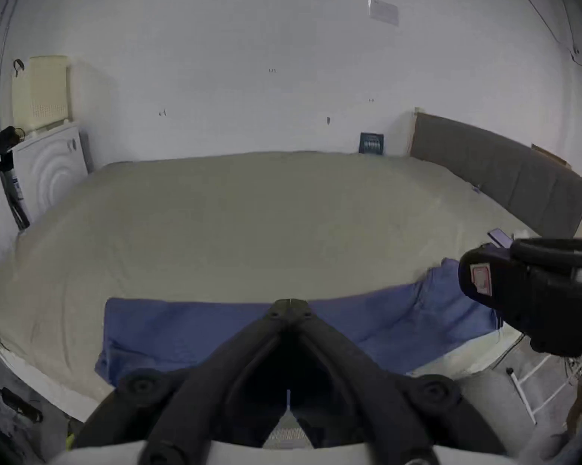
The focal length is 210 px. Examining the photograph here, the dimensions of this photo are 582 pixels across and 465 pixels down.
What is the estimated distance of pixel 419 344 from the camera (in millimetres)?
247

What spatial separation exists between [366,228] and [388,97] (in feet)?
3.518

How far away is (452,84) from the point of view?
3.234 ft

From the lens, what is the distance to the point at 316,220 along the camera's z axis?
1.714 feet

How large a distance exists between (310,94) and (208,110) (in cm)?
57.9

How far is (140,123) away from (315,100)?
3.455 ft

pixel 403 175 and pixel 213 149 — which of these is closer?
pixel 403 175

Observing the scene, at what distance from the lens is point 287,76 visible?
932 millimetres

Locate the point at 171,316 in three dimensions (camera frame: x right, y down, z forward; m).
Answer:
(-0.180, 0.131, 0.274)

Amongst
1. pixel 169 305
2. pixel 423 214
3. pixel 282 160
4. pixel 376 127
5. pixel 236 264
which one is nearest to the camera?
pixel 169 305

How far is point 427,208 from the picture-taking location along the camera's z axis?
1.929 feet

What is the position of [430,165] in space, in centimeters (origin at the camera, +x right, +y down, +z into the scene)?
(76.7, -35.1, 95.5)

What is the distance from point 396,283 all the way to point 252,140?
1.063 meters

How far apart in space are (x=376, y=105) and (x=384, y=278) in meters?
1.166

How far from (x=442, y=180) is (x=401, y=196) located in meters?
0.337

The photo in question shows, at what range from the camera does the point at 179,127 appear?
3.288 feet

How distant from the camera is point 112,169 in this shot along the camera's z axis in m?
0.896

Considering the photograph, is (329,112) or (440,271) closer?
(440,271)

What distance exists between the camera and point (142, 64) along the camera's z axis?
736mm

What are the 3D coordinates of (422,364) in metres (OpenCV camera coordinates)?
(0.183, 0.192, 0.227)

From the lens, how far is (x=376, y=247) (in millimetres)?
443

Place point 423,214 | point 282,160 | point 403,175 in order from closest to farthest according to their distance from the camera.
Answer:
point 423,214 → point 403,175 → point 282,160
